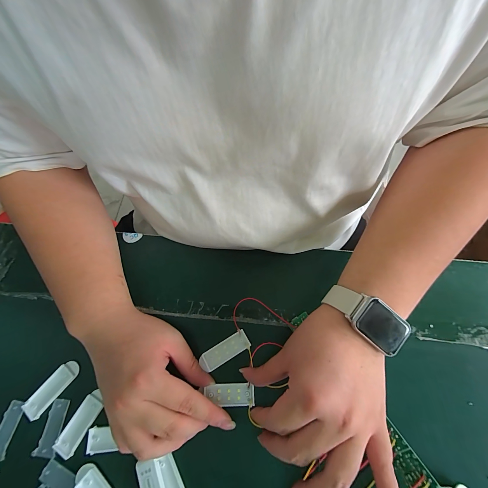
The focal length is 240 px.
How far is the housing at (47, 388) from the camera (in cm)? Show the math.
Edge pixels: (77, 362), (26, 416)
Real size ≈ 7.7 cm
Size in pixels = √((77 − 26)² + (416 − 362)²) = 74 px
Depth = focal length × real size ÷ size in pixels = 240 × 7.7 ÷ 74 = 25.0 cm
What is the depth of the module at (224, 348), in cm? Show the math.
Edge pixels: (201, 367), (247, 337)
Real size ≈ 6.0 cm
Size in pixels = √((247 − 201)² + (367 − 337)²) = 55 px
Depth = focal length × real size ÷ size in pixels = 240 × 6.0 ÷ 55 = 26.2 cm
